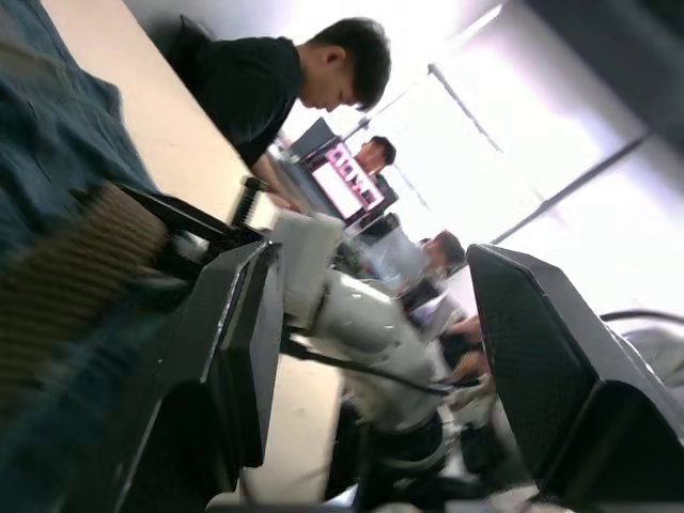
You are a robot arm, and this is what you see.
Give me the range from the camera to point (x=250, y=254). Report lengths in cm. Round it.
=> The depth is 8 centimeters.
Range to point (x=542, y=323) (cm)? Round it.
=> Roughly 7 centimeters from the viewpoint.
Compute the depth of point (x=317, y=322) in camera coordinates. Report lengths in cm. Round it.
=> It's about 26 centimeters away.
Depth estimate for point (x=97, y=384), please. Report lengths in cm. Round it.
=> Looks like 21 centimeters.
